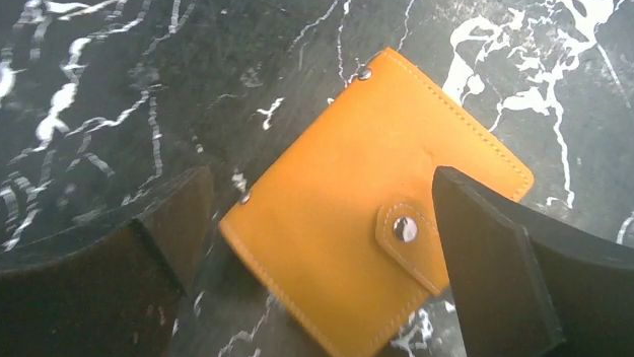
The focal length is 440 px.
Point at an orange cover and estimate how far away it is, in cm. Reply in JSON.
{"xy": [349, 277], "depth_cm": 16.6}
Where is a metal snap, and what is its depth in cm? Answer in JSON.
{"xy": [406, 229], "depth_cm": 16.4}
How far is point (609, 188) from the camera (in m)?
0.183
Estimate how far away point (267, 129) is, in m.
0.199
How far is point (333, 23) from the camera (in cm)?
20.4
